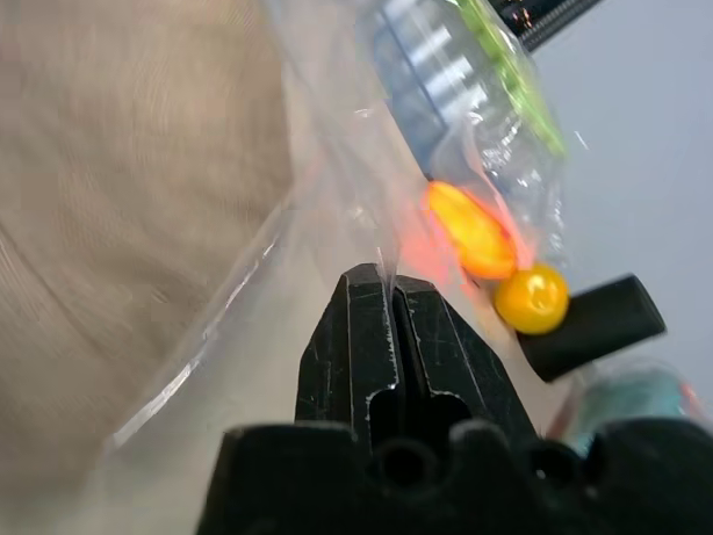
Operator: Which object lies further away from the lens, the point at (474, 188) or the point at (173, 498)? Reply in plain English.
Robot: Of the point at (474, 188) and the point at (173, 498), the more remote from the camera is the point at (474, 188).
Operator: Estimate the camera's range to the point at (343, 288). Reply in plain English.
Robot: The point at (343, 288) appears at a camera distance of 8.5 cm.
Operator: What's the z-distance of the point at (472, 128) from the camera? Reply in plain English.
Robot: The point at (472, 128) appears at a camera distance of 42.3 cm.
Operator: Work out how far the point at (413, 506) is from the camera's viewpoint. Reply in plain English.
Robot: The depth of the point at (413, 506) is 5.1 cm.
